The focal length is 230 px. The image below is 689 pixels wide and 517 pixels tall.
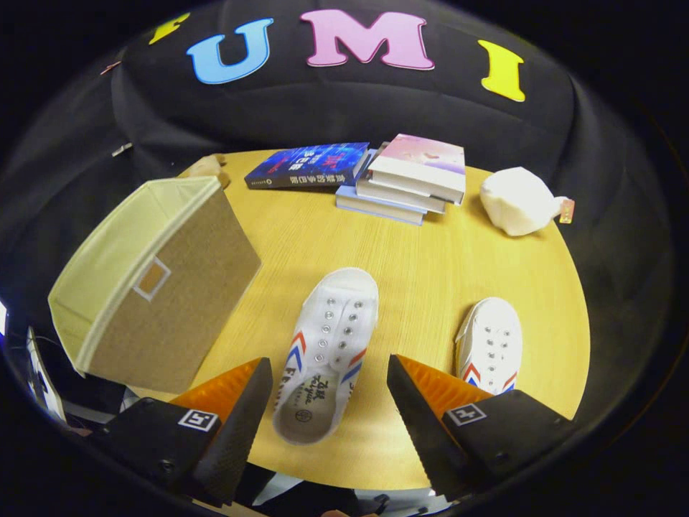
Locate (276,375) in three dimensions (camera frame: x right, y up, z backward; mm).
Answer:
(-79, -160, -239)

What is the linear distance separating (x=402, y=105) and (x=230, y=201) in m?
0.579

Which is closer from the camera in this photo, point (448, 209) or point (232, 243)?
point (232, 243)

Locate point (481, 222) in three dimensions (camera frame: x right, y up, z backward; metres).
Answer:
(0.267, 0.081, -0.401)

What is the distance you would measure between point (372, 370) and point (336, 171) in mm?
381

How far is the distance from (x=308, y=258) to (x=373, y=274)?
104 mm

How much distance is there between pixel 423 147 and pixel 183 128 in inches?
36.88

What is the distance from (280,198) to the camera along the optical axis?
486 mm

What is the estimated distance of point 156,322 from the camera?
0.172 meters

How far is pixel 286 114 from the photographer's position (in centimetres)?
61.2

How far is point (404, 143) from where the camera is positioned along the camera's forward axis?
45.3 cm

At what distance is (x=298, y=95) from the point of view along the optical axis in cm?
54.8

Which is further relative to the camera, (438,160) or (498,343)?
(438,160)

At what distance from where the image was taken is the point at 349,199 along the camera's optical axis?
424 millimetres

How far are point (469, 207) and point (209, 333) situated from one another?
528 millimetres

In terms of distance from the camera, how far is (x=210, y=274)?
0.812 feet

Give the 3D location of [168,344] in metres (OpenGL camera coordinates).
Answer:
(-0.193, -0.107, -0.189)

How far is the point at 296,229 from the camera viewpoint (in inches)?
16.23

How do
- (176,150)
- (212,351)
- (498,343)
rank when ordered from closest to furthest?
(498,343) → (212,351) → (176,150)

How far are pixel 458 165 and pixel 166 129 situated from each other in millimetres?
1115

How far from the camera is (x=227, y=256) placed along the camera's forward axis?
0.273 meters

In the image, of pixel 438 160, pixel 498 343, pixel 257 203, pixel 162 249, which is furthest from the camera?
pixel 257 203
